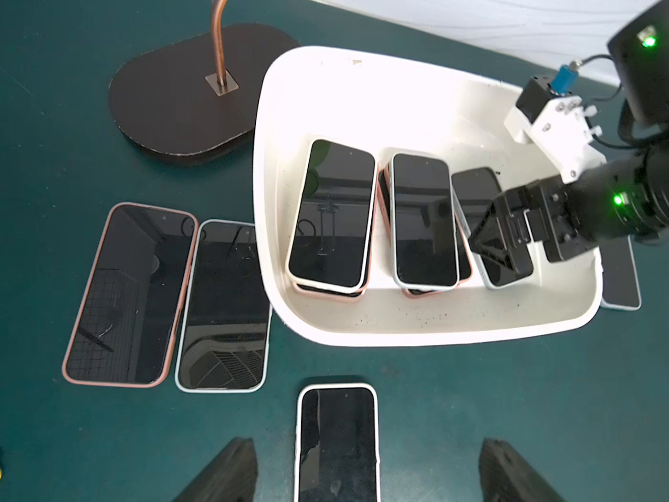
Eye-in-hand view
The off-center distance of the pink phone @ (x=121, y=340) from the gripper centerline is twenty-one centimetres to the left.
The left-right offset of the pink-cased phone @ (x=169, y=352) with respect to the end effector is seventeen centimetres to the left.
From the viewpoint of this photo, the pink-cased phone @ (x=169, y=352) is twenty-eight centimetres away.
